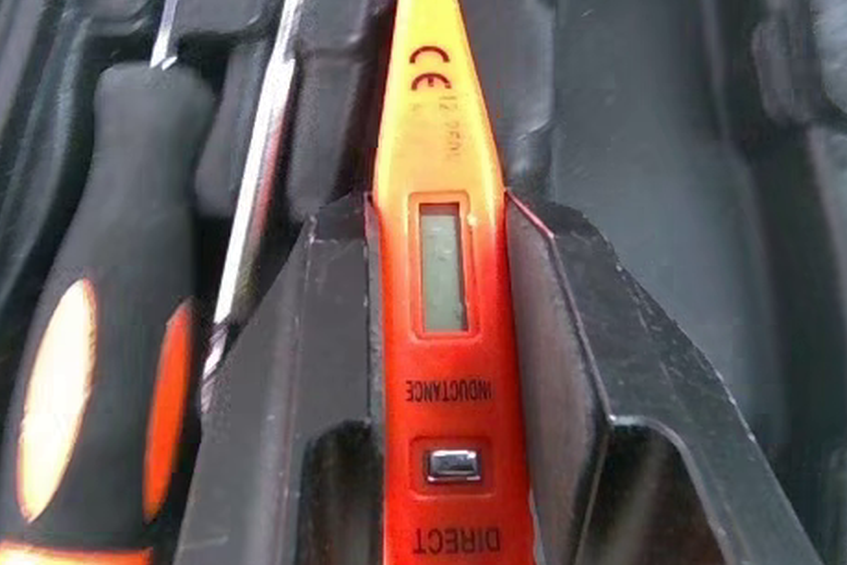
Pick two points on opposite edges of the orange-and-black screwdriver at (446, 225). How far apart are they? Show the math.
Actual size ≈ 1.5 cm
Endpoints: (380, 229), (503, 222)
Apparent size = √((503 − 380)² + (229 − 222)²) = 123 px
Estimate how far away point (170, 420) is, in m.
0.106
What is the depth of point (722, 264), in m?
0.116
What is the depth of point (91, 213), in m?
0.112
